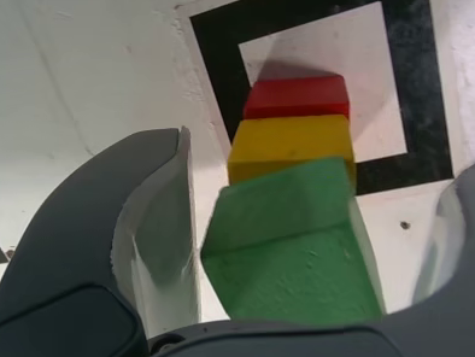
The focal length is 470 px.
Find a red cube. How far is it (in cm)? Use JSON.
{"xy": [322, 94], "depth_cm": 19.0}
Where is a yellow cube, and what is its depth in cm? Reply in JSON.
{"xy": [268, 145], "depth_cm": 16.4}
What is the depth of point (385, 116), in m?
0.21
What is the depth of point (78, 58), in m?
0.24
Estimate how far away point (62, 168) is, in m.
0.27
